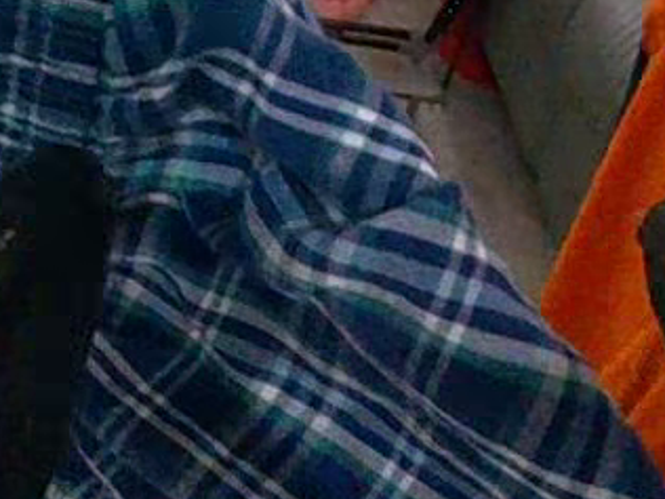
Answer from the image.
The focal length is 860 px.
<question>Is the spot at [537, 348] nearer than 21 cm to the camera or not? Yes or no?</question>
<answer>Yes.</answer>
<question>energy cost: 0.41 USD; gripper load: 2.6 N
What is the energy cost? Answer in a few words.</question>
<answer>0.41 USD</answer>
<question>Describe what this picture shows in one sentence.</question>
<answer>A crumpled blue, white and green plaid cloth fills most of the view, with orange material on the right and a dark object at the left edge.</answer>
<question>Taking 20 cm as the threshold, is the spot at [333, 241] beyond it from the camera? Yes or no?</question>
<answer>No.</answer>
<question>what's the real distance the plaid cloth @ [327, 373] to the spot at [102, 148]
Answer in centimetres.</question>
<answer>Roughly 4.4 cm.</answer>
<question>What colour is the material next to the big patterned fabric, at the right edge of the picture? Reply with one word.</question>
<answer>Orange</answer>
<question>Can you tell how far the plaid cloth @ [327, 373] is from the camera, in centimetres?</question>
<answer>The depth is 12.1 cm.</answer>
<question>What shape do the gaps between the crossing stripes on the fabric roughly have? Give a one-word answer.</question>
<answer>Rectangular</answer>
